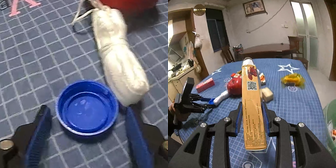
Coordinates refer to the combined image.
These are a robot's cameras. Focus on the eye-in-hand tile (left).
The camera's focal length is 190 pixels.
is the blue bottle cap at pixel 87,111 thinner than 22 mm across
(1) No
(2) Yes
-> (1)
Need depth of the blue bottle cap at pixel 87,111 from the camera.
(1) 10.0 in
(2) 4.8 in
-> (2)
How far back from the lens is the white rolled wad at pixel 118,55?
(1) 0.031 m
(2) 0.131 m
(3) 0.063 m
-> (2)
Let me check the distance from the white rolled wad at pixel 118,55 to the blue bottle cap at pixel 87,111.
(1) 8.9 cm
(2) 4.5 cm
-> (2)
